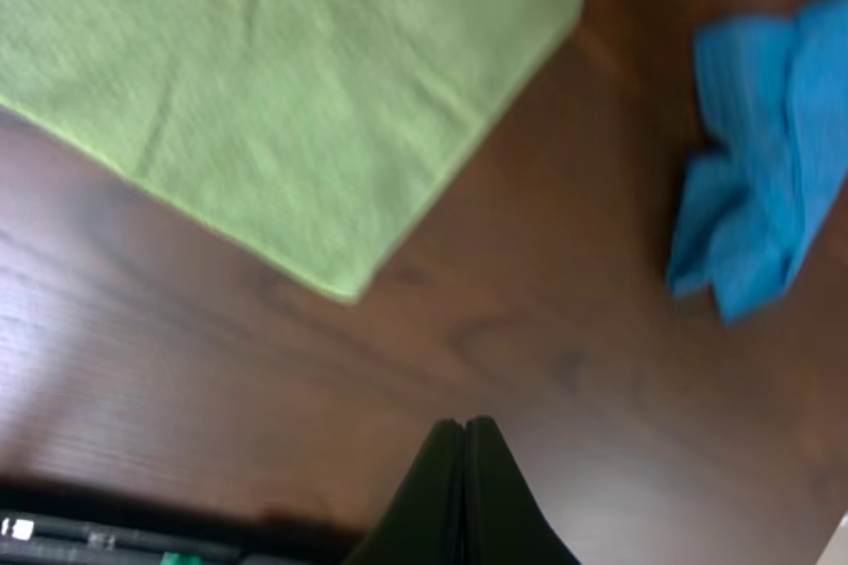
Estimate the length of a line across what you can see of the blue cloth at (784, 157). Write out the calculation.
Actual size ≈ 23.2 cm
Edges: (768, 302), (802, 11)
Size in the image = √((802 − 768)² + (302 − 11)²) = 293 px
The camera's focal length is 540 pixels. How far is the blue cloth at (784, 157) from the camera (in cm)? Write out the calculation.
Depth = focal length × actual size ÷ size in the image = 540 × 23.2 ÷ 293 = 42.8 cm
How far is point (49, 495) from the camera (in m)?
0.312
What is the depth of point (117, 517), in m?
0.329
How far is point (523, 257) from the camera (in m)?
0.385
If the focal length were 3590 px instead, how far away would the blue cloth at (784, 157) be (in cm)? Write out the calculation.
Depth = focal length × actual size ÷ size in the image = 3590 × 23.2 ÷ 293 = 284.3 cm
